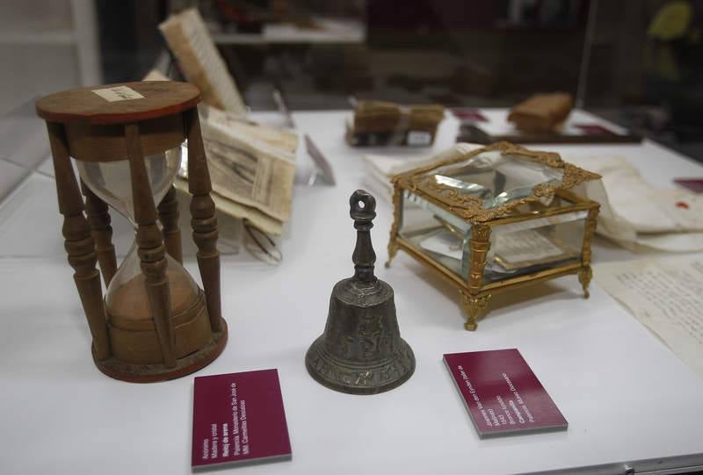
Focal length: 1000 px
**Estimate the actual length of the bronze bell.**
That's around 134mm.

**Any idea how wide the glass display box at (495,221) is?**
It's about 144mm across.

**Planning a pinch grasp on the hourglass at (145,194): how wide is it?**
Somewhere near 97mm.

